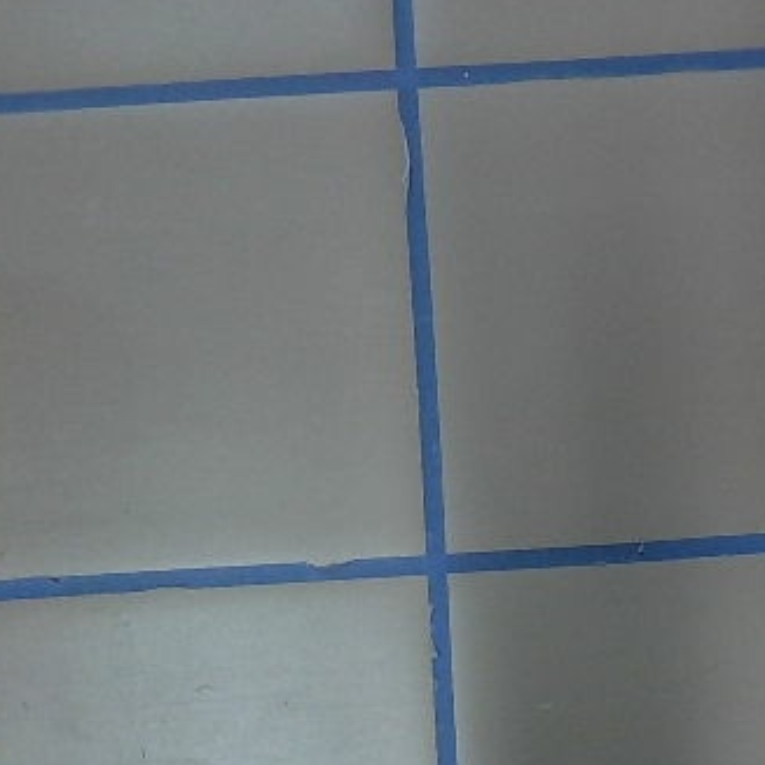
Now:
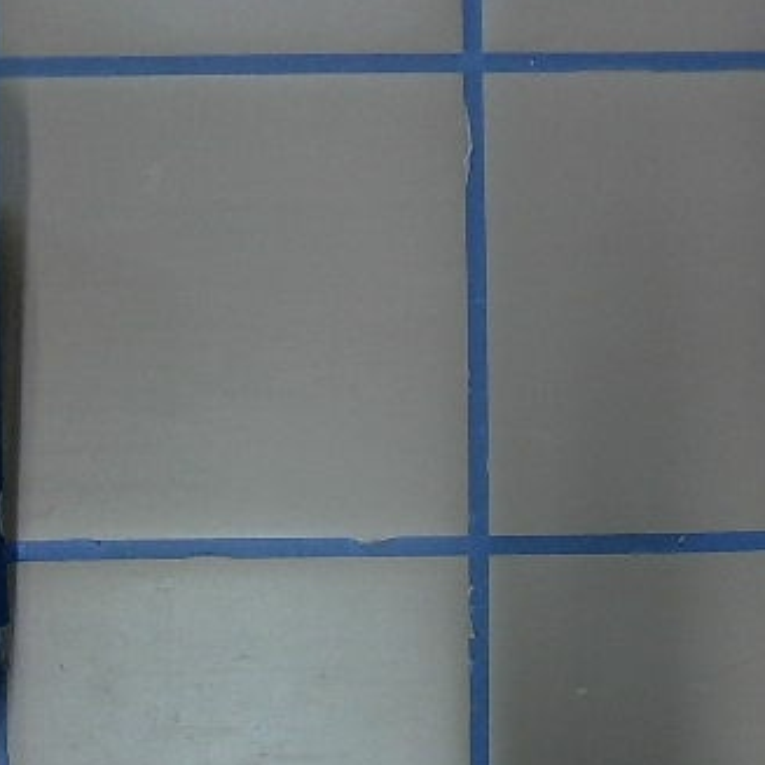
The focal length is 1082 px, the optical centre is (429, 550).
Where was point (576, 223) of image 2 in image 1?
[519, 235]
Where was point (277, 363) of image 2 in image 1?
[225, 391]
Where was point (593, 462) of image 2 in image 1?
[547, 474]
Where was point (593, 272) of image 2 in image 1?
[538, 283]
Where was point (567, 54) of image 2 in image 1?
[501, 65]
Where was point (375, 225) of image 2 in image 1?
[317, 247]
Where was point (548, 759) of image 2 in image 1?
out of view
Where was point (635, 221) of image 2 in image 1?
[578, 229]
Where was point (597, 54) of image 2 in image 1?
[532, 64]
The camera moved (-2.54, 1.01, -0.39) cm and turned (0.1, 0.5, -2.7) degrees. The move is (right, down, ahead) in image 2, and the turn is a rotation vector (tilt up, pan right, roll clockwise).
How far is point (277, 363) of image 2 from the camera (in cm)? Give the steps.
In image 1: (225, 391)
Lens distortion: small
With the camera's turn undone = (225, 391) rotated by (-0.1, -0.5, 2.7) degrees = (223, 383)
Disparity in x = 223 − 277 = -54 px
Pixels from centre = 223 − 429 = -206 px
Depth = (focal length × move right − pixels from centre × move ahead) / disparity = (1082 × (-2.54) − (-206) × (-0.39)) / (-54) = (-2748.28 − 80.34) / (-54) = -2828.62 / (-54) = 52.4 cm
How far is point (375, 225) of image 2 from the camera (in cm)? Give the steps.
In image 1: (317, 247)
Lens distortion: small
With the camera's turn undone = (317, 247) rotated by (-0.1, -0.5, 2.7) degrees = (322, 244)
Disparity in x = 322 − 375 = -53 px
Pixels from centre = 322 − 429 = -107 px
Depth = (focal length × move right − pixels from centre × move ahead) / disparity = (1082 × (-2.54) − (-107) × (-0.39)) / (-53) = (-2748.28 − 41.73) / (-53) = -2790.01 / (-53) = 52.6 cm
